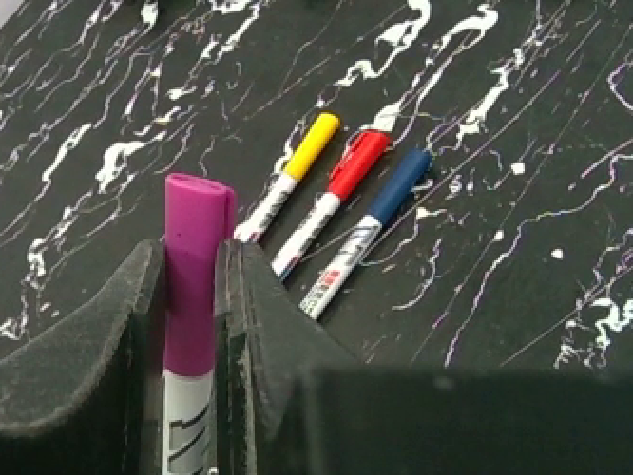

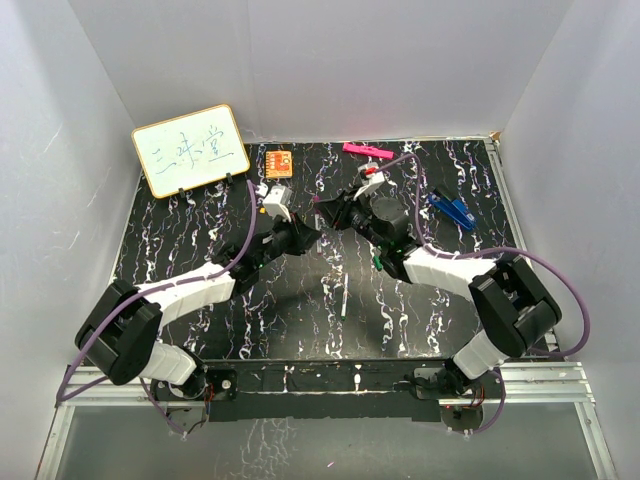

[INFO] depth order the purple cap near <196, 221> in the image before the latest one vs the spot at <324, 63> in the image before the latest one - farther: spot at <324, 63> in the image before the latest one
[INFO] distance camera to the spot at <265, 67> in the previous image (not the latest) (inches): 18
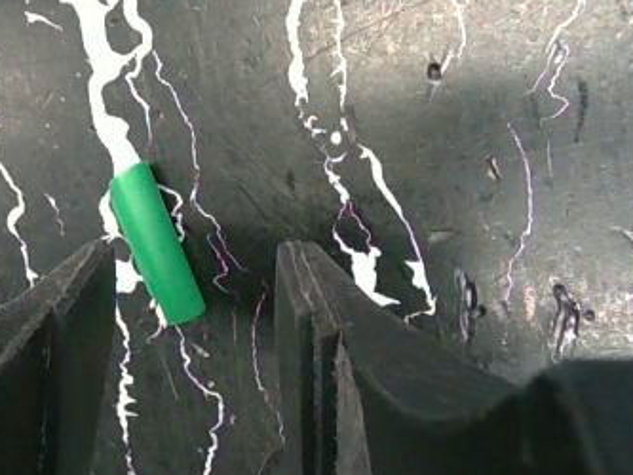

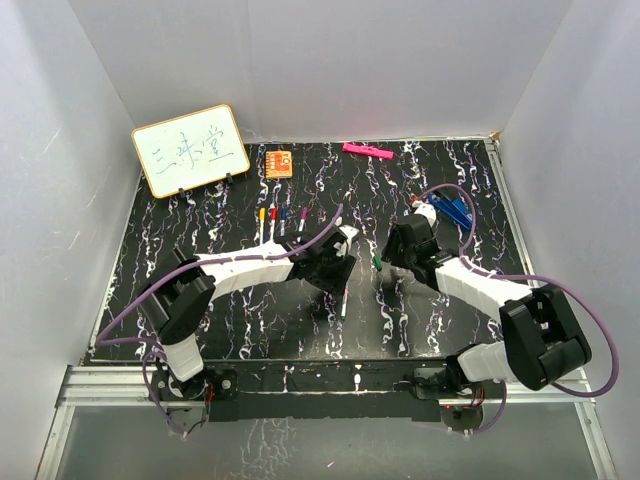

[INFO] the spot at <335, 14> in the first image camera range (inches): 18
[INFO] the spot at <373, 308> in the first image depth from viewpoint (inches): 14
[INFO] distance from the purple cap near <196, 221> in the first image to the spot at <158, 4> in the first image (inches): 18
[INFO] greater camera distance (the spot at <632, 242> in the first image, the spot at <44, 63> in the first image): spot at <44, 63> in the first image
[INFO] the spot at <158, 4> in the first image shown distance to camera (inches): 22
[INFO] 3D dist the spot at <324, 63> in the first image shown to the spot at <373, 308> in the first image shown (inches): 7
